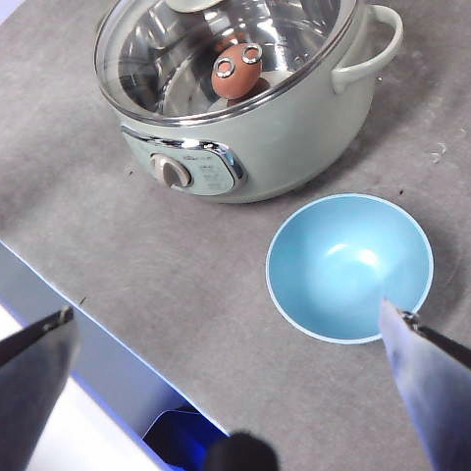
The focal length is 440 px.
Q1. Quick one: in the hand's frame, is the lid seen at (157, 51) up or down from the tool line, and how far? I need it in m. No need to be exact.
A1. The gripper's vertical error to the lid seen at (157, 51), expressed in its own frame, is 0.08 meters up.

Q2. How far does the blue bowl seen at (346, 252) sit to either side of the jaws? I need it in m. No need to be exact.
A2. For the blue bowl seen at (346, 252): 0.10 meters to the right.

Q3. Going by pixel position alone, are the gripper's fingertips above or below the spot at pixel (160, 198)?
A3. In the photo, the gripper's fingertips are below the spot at pixel (160, 198).

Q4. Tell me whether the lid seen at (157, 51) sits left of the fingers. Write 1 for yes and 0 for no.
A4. 1

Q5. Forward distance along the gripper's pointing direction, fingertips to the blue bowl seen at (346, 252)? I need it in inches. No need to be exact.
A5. 9 inches along the approach axis.

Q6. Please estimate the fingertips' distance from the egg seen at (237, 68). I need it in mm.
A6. That's about 339 millimeters.

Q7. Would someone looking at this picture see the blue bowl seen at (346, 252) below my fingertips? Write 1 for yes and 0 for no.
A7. 0.

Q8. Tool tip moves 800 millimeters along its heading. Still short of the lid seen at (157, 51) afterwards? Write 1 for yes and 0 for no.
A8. 0

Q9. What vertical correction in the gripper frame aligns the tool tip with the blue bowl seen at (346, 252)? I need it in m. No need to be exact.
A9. The gripper's vertical error to the blue bowl seen at (346, 252), expressed in its own frame, is 0.08 meters down.

